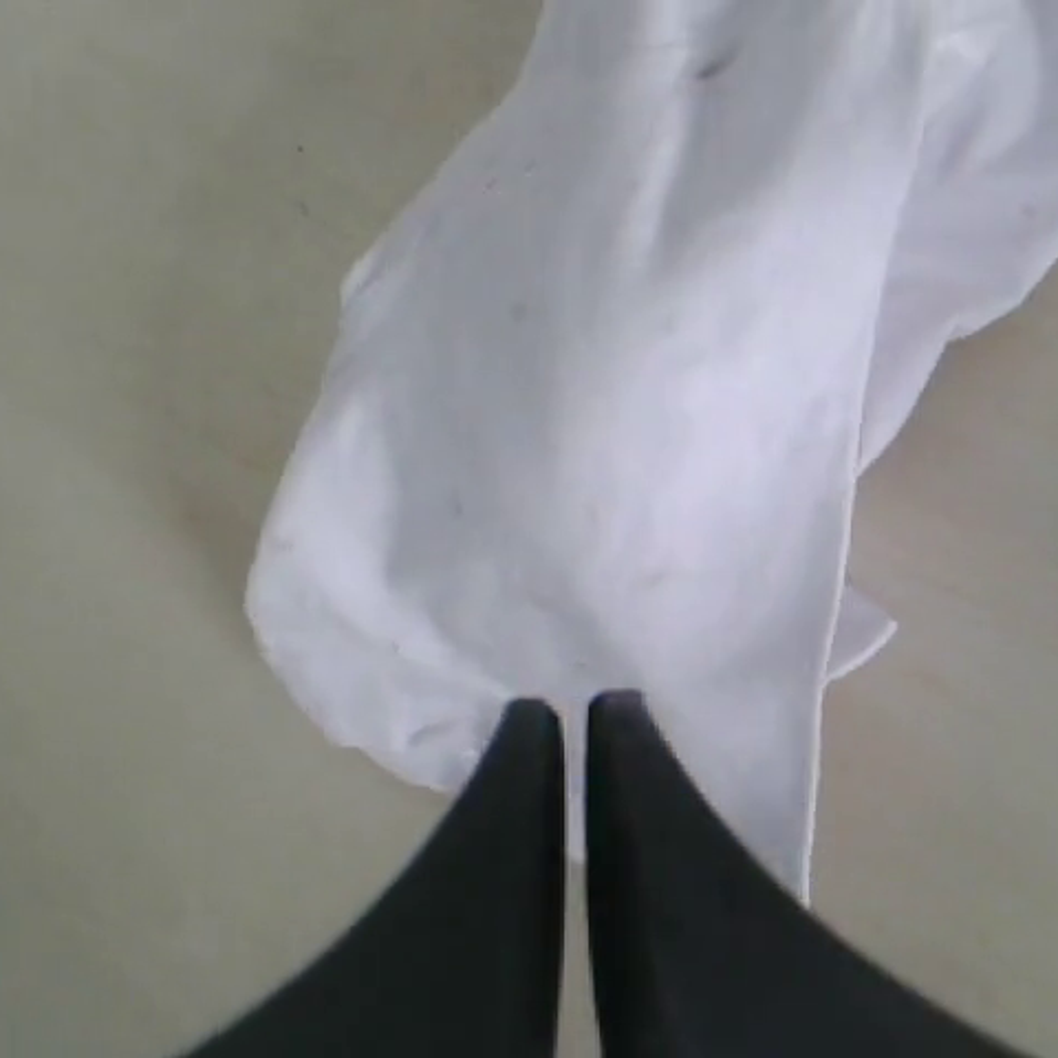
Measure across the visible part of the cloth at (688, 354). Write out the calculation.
Actual size: about 13.2 cm
Edge pixels: (395, 225), (887, 442)
Size in pixels = sqrt((887 - 395)^2 + (442 - 225)^2) = 538 px
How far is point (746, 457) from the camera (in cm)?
20.9
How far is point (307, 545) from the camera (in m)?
0.269
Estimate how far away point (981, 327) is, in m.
0.266
